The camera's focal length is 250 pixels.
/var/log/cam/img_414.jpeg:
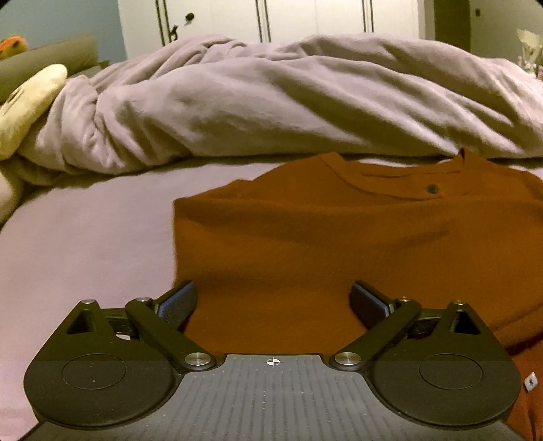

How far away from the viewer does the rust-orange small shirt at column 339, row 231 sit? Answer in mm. Approximately 178 millimeters.
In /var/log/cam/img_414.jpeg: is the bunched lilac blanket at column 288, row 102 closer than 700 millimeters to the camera Yep.
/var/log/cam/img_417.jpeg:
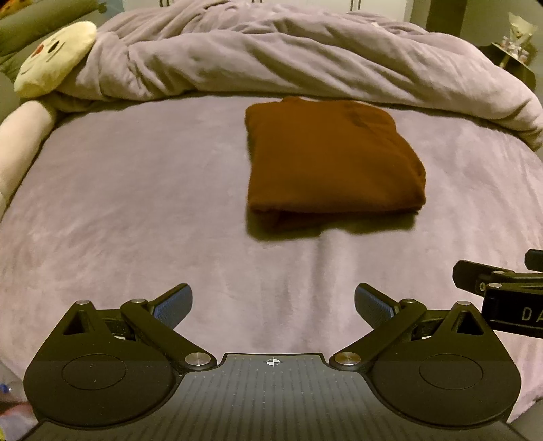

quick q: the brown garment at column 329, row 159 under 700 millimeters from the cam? Yep.
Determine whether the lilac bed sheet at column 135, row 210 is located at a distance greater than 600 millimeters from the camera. Nope.
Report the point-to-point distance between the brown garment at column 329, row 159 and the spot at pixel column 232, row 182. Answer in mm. Approximately 136 millimeters.
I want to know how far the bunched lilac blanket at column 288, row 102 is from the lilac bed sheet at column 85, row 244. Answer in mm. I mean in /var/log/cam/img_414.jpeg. Approximately 287 millimeters.
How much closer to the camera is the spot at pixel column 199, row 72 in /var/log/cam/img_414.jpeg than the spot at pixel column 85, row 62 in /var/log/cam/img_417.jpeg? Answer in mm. 115 millimeters.
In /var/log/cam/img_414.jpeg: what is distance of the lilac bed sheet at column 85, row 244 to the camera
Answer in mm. Approximately 221 millimeters.
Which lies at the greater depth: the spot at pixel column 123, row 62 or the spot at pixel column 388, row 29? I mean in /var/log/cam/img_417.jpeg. The spot at pixel column 388, row 29.
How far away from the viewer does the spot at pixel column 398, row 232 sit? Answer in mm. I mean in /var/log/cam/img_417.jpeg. Approximately 287 millimeters.
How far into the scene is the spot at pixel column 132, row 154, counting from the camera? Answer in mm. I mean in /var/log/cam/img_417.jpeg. Approximately 385 millimeters.
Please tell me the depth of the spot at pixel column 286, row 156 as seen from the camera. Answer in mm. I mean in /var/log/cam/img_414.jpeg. Approximately 309 millimeters.
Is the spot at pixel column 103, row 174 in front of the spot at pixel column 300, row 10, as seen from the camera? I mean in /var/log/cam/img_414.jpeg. Yep.
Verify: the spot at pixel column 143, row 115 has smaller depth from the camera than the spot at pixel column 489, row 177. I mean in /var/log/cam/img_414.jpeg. Nope.
